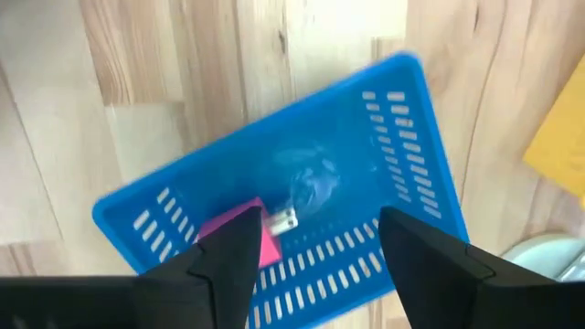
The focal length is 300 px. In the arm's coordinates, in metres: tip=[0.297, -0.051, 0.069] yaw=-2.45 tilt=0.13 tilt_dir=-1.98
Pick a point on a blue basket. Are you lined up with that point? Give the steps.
Blue basket: at (340, 156)
Spot straight below the gripper: (296, 157)
Offset right in the image ≈ 0.029 m
Offset up in the image ≈ -0.001 m
Image right, in the arm's axes = (cos(yaw), sin(yaw)) = (cos(-2.45), sin(-2.45)) = (-0.770, -0.638)
Image up, in the arm's axes = (-sin(yaw), cos(yaw)) = (0.638, -0.770)
Move = offset right * image right + offset up * image up = 0.029 * (-0.770, -0.638) + (-0.001) * (0.638, -0.770) = (-0.023, -0.018) m
Goal = tip + move = (0.297, -0.051) + (-0.023, -0.018) = (0.274, -0.069) m
Distance to move = sqrt((-0.023)^2 + (-0.018)^2) = 0.029 m
Lined up (within 0.02 m)? 0.029 >= 0.02, so no
